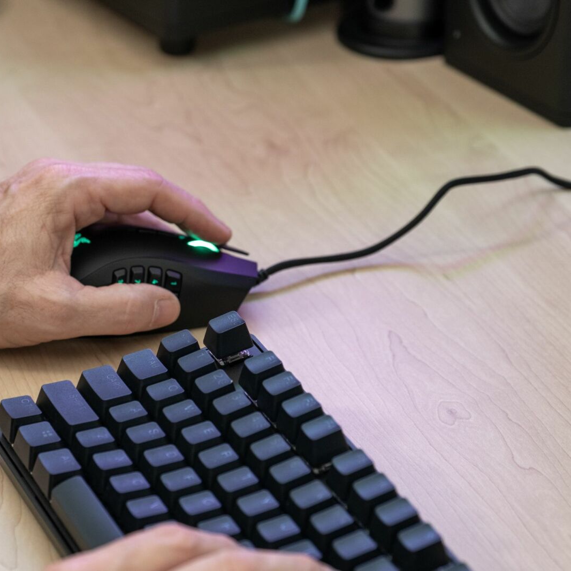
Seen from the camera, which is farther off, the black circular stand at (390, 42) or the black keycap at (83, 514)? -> My answer is the black circular stand.
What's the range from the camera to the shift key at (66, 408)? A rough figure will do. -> 697 millimetres, roughly.
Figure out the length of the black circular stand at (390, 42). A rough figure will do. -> My estimate is 73 millimetres.
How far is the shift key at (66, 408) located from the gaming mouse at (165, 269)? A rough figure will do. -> Somewhere around 113 millimetres.
